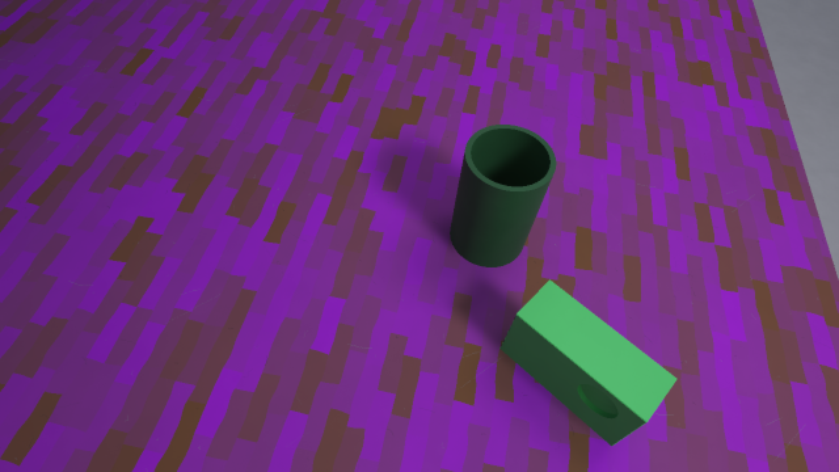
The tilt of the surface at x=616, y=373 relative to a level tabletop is 0 degrees.
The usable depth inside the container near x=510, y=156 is 9 cm.
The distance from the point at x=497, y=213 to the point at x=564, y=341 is 10 cm.
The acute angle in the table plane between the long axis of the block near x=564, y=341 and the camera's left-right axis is 44 degrees.
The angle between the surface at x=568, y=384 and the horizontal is 90 degrees.
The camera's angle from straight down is 35 degrees.
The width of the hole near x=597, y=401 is 3 cm.
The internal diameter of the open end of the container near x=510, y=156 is 6 cm.
